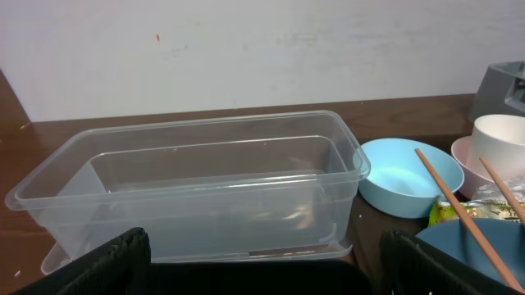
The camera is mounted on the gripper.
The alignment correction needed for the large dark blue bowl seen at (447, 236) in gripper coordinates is 16.5 centimeters right and 10.3 centimeters down.
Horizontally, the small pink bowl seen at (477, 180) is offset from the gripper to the right.
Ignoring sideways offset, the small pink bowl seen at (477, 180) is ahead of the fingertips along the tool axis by 17.9 centimeters.
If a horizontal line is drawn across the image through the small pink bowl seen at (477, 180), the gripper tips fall below it.
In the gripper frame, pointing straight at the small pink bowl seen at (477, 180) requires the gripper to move down.
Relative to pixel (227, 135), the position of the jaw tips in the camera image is lower.
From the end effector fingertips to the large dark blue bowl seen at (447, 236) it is 22.2 centimeters.
